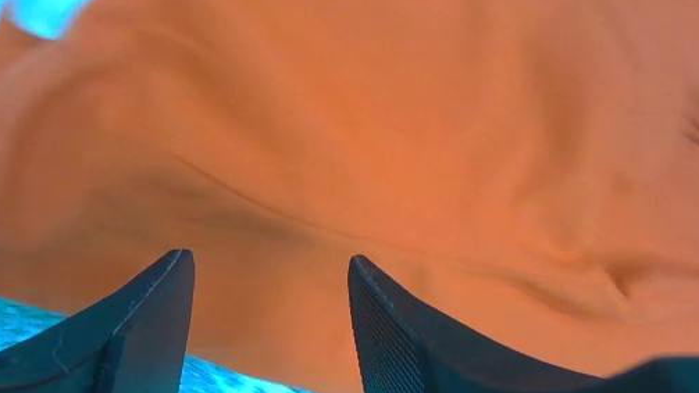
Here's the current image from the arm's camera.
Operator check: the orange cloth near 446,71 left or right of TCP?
Right.
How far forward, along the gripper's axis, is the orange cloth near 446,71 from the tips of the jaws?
Approximately 7.5 centimeters.
